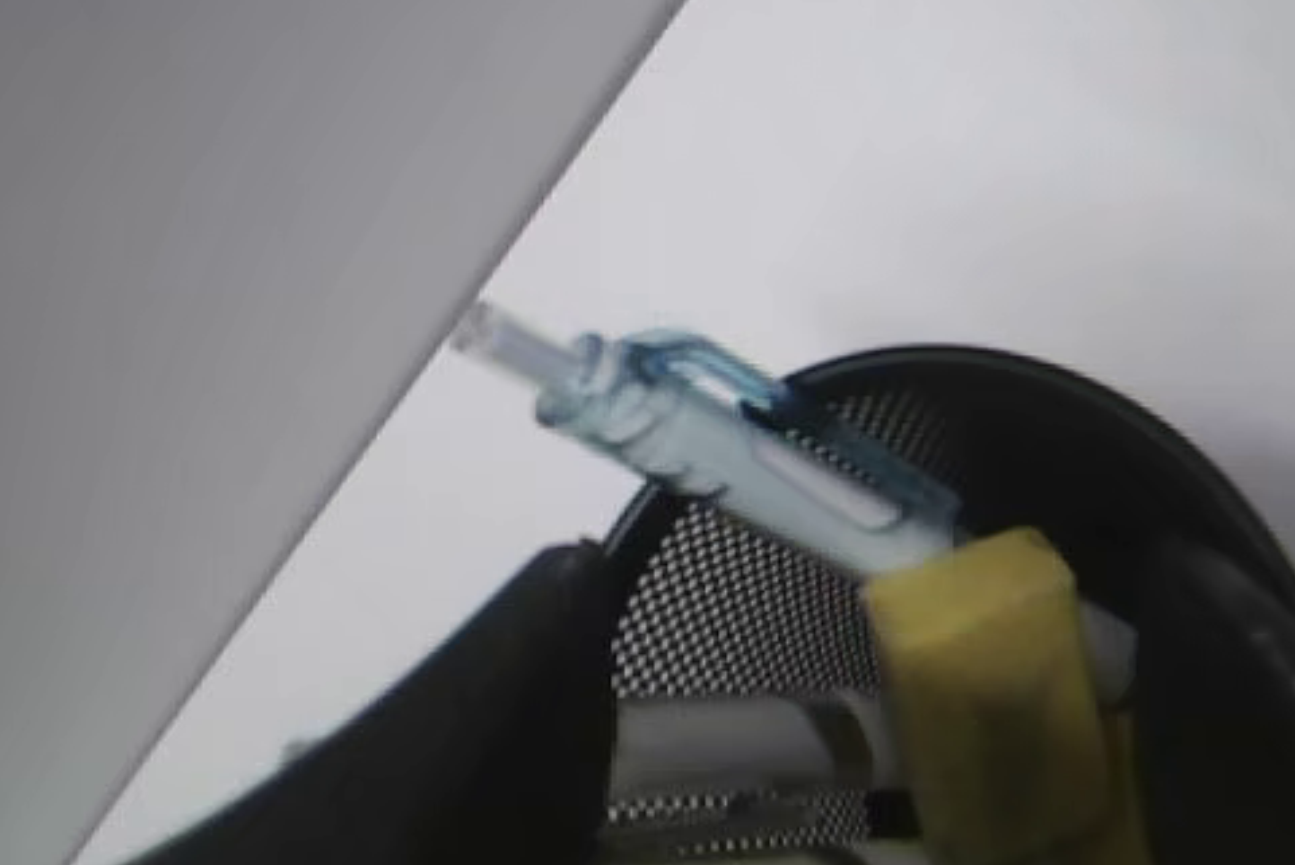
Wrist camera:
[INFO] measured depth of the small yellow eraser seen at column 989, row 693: 13.2 cm
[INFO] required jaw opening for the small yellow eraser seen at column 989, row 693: 2.0 cm
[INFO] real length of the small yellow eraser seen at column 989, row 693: 3.0 cm
